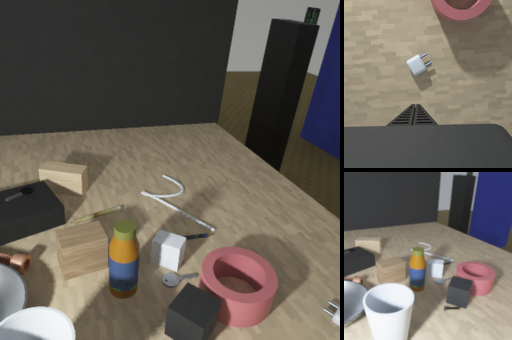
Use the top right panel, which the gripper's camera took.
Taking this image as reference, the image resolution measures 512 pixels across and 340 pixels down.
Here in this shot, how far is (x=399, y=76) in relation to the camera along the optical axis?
397 mm

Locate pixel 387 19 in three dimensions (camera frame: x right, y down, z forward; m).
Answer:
(-0.077, -0.123, 0.366)

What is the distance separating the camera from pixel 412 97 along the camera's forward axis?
16.15 inches

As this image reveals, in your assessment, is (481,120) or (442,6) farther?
(481,120)

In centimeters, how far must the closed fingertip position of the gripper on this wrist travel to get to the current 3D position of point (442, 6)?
21.5

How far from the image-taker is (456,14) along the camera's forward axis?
32.0cm

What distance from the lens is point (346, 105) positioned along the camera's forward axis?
41.3 centimetres

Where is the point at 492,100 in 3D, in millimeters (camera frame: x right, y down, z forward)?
(142, 36, 415)

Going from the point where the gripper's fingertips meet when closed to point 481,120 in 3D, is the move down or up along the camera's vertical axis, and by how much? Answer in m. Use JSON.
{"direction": "down", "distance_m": 0.063}

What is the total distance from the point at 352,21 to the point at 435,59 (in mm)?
176

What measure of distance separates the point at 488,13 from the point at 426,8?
11.8 centimetres

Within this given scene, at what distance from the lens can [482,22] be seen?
0.37m

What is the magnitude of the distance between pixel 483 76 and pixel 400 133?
13.15 inches

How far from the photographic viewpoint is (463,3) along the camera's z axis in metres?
0.36

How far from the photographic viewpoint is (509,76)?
401 millimetres

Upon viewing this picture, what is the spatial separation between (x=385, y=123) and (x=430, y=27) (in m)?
0.23

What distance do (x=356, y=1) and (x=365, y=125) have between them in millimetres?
254

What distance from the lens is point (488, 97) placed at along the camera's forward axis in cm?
41.3

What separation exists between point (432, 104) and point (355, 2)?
0.822 feet

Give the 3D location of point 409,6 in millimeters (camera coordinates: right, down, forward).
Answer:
(-35, -146, 360)

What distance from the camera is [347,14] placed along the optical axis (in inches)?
14.26
